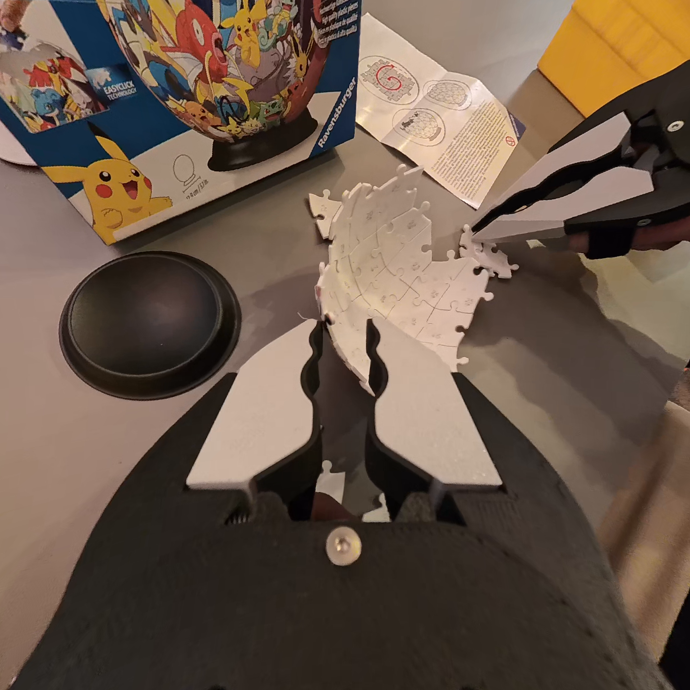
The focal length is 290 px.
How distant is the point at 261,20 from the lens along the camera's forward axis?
14.3 centimetres

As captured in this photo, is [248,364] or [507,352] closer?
[248,364]

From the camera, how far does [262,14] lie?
5.57 inches

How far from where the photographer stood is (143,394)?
15.2cm

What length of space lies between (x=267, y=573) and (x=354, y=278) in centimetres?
13.8

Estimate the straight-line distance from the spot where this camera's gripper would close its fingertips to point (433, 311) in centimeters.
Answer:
7.3

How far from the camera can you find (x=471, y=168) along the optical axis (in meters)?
0.270

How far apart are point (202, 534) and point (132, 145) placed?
0.176 meters

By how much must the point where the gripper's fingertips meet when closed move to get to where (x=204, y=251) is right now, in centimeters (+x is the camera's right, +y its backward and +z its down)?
(-9.1, -4.5, -5.0)

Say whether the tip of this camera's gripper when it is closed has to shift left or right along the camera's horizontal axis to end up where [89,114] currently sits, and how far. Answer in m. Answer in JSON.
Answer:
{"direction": "left", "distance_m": 0.109}

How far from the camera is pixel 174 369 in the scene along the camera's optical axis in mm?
152

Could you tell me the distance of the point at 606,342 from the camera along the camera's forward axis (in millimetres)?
243

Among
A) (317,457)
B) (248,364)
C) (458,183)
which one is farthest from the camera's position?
(458,183)

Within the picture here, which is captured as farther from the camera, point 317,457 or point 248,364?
point 248,364

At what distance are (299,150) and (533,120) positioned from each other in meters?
0.286

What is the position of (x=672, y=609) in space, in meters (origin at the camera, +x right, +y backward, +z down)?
(0.201, -0.178, 0.163)

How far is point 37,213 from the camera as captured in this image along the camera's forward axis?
171 millimetres

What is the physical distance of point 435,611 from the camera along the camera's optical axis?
42mm

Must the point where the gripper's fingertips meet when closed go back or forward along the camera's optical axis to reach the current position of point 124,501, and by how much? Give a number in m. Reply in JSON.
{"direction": "back", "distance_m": 0.084}

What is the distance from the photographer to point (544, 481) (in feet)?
0.205

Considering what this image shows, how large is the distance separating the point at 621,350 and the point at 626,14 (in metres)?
0.323

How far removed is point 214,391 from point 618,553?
28.0cm

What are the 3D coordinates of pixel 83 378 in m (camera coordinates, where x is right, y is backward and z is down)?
(-0.135, -0.149, 0.018)

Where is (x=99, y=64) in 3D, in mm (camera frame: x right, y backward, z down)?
(-99, -117, -113)

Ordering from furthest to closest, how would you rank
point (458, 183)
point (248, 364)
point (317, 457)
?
1. point (458, 183)
2. point (248, 364)
3. point (317, 457)

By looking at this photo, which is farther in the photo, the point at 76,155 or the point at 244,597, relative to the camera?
the point at 76,155

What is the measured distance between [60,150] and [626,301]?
406 millimetres
